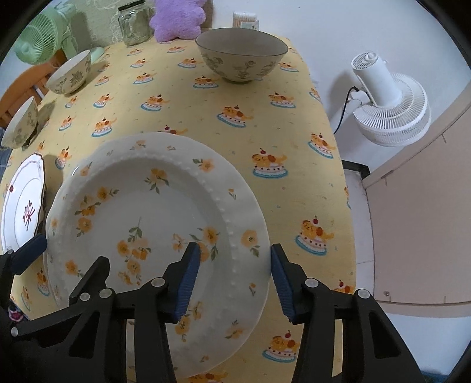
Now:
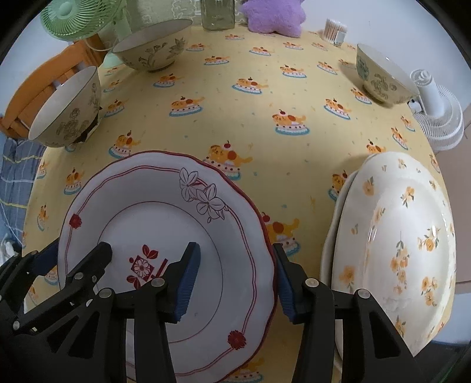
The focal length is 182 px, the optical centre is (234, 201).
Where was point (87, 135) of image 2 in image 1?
[29, 141]
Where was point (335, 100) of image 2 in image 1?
[158, 95]
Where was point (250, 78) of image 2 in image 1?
[107, 94]
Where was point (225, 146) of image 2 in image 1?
[66, 149]
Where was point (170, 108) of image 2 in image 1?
[61, 125]
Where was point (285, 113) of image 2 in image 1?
[105, 120]
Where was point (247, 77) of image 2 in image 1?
[106, 93]
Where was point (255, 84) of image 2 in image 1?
[106, 99]
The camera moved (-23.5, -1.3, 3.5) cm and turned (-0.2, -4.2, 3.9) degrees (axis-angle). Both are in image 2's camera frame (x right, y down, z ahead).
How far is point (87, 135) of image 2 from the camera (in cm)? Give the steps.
In image 1: (29, 141)
Lens distortion: too large to triangulate
Depth ≈ 16.6 cm
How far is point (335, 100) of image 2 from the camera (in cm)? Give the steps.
In image 1: (158, 95)
Lens distortion: too large to triangulate
Depth ≈ 18.4 cm
